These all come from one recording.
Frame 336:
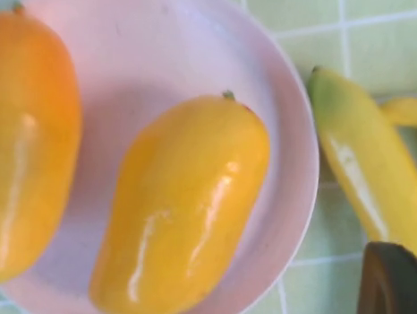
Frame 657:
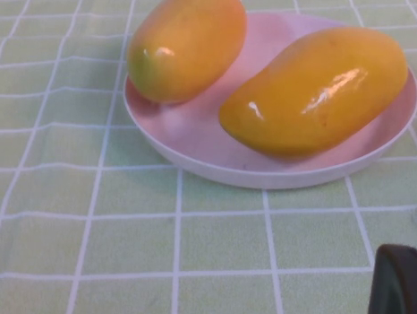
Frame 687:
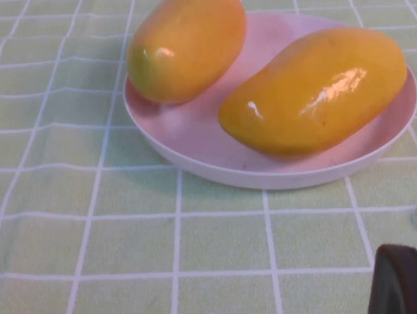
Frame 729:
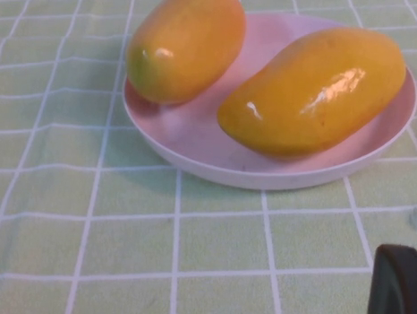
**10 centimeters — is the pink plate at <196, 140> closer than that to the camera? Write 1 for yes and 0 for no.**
0

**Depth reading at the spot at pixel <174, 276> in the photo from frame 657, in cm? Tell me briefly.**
Close to 26.0 centimeters.

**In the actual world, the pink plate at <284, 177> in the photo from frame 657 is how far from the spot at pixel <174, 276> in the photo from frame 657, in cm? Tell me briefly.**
Around 8.1 centimeters, point to point.

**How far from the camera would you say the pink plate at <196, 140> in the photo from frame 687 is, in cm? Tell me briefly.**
Roughly 33.6 centimeters.

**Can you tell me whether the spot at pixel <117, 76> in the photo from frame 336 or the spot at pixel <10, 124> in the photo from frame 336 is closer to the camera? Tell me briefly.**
The spot at pixel <10, 124> in the photo from frame 336, by the look of it.

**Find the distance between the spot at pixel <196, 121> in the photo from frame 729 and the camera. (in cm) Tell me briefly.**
It's 35.2 centimeters away.

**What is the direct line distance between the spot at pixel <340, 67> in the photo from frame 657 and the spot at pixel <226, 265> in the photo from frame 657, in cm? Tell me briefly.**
The distance is about 12.1 centimeters.

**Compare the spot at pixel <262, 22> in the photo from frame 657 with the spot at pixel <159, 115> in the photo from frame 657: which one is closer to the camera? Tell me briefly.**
The closer one is the spot at pixel <159, 115> in the photo from frame 657.

